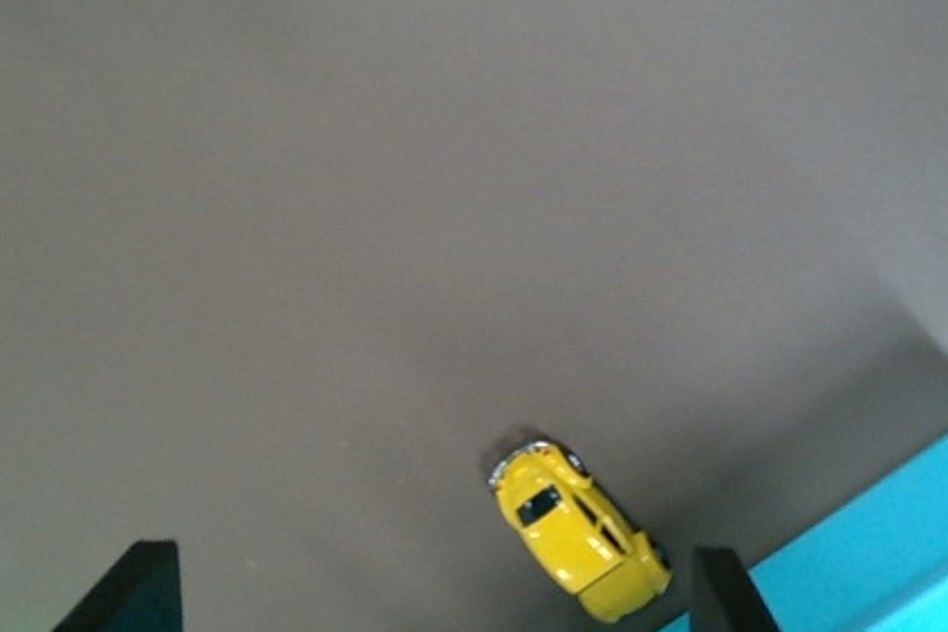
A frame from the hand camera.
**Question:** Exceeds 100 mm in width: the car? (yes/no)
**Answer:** No.

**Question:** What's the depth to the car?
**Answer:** About 431 mm.

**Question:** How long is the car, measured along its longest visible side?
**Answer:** Roughly 108 mm at its longest.

